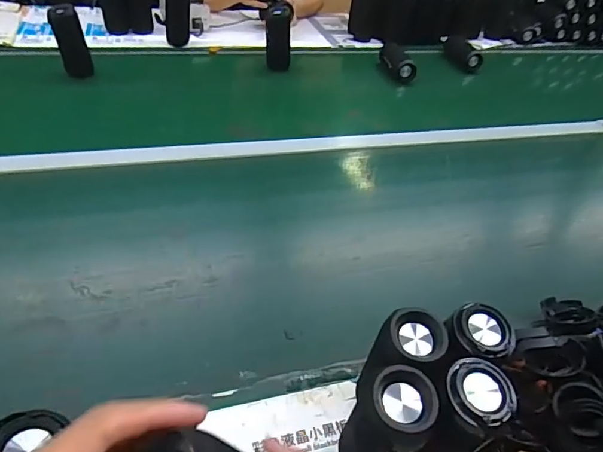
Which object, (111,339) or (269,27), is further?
(269,27)

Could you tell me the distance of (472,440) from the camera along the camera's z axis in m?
0.398

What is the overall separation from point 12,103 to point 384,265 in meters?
1.001

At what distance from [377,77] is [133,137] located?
28.66 inches

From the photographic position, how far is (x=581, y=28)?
1744 millimetres

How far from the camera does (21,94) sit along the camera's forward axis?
1114 millimetres

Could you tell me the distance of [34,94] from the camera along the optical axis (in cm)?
111.9

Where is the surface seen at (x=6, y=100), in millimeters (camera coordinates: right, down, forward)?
(-726, -310, 1115)

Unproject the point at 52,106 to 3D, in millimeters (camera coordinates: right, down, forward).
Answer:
(-621, -300, 1133)

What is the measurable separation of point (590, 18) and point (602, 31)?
0.096 m

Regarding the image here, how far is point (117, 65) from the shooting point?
1.221 m

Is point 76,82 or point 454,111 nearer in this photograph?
point 76,82

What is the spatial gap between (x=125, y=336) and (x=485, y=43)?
1.606 meters

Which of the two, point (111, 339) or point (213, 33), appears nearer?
point (111, 339)

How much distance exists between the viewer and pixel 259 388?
0.525 m

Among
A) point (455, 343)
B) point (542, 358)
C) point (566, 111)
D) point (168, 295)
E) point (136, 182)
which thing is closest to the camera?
point (455, 343)

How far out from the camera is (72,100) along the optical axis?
113.0 cm

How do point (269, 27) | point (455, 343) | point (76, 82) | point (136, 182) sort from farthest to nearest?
point (269, 27) → point (76, 82) → point (136, 182) → point (455, 343)

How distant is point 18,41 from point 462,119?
48.79 inches

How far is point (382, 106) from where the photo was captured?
1273 millimetres

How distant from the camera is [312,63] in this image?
1421 mm

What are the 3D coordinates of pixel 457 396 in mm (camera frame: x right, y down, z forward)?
(134, 147, 389)

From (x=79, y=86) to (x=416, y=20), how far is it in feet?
3.499
